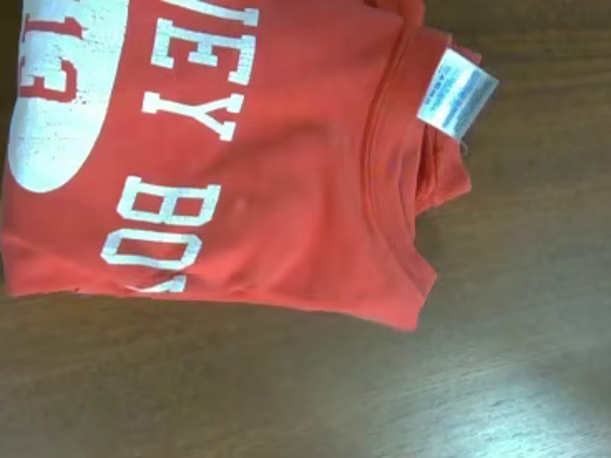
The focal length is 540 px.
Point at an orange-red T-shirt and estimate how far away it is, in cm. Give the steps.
Location: (231, 165)
Edges: (10, 129), (461, 168)
Span in pixels = √((461 - 10)² + (168 - 129)²) = 453 px
Physical span ≈ 21.8 cm
Depth = focal length × physical span / span in pixels = 540 × 21.8 / 453 = 26.0 cm
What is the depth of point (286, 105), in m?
0.244
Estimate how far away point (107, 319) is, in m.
0.283
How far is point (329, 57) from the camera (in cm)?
23.8
